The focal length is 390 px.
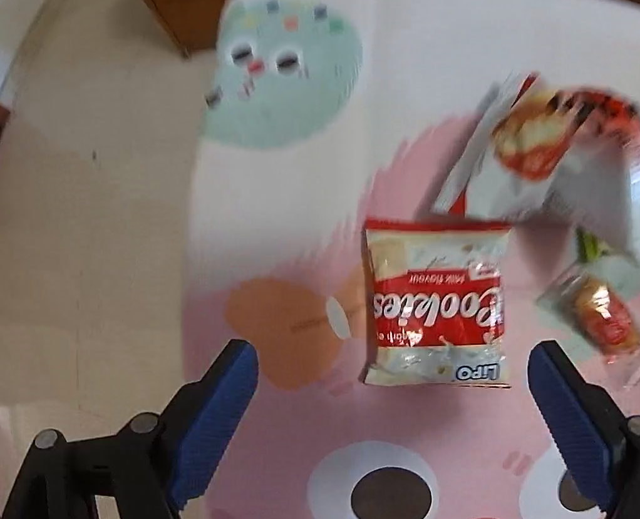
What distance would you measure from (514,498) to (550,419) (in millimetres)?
110

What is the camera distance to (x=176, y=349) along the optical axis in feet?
2.949

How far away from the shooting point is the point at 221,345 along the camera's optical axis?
19.1 centimetres

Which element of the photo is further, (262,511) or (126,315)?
(126,315)

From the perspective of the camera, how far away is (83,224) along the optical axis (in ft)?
3.316

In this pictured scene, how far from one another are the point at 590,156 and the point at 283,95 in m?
0.163

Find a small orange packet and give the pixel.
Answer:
(598,314)

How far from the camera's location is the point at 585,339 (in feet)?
0.518

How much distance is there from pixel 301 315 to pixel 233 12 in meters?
0.209

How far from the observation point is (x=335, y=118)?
198 mm

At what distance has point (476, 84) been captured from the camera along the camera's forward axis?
18.7cm

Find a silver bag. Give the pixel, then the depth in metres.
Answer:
[548,157], 0.124 metres

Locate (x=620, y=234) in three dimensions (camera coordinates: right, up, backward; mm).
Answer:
(110, 9, -111)

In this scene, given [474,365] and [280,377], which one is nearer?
[474,365]

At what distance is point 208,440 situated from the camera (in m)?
0.086

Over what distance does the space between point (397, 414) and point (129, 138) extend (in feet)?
3.726

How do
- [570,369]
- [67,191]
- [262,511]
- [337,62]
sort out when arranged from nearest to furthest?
1. [570,369]
2. [262,511]
3. [337,62]
4. [67,191]

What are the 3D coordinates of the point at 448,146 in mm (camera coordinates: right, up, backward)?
(65, 59, -185)

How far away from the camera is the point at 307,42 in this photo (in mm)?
209
